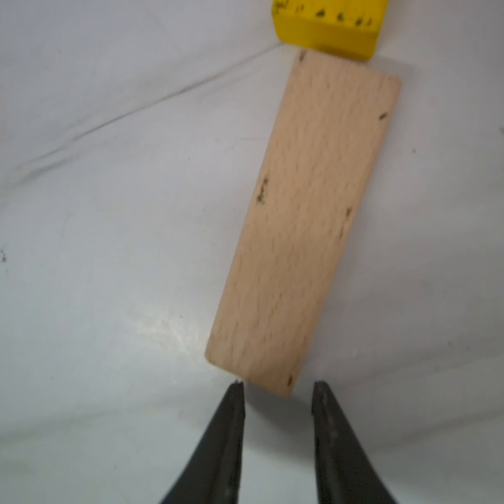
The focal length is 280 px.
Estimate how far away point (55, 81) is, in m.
0.10
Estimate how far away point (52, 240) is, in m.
0.11
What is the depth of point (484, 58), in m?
0.08
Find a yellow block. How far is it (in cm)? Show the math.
Location: (336, 27)
Edges: (276, 30), (379, 30)
Span in pixels = 379 - 276 = 103 px
True span ~ 2.9 cm
Depth = focal length * true span / span in pixels = 280 * 2.9 / 103 = 7.9 cm
